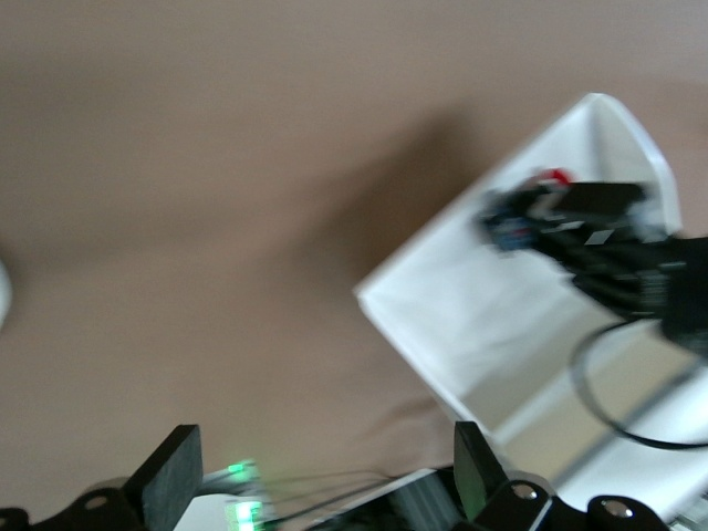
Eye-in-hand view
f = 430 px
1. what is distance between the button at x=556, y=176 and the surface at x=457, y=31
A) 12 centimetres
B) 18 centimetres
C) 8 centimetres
B
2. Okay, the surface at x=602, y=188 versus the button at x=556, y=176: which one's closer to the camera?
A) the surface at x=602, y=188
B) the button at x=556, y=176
A
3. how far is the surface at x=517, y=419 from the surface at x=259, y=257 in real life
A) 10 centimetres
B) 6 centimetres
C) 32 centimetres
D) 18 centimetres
C
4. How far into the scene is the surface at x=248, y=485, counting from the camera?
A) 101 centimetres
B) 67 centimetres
B
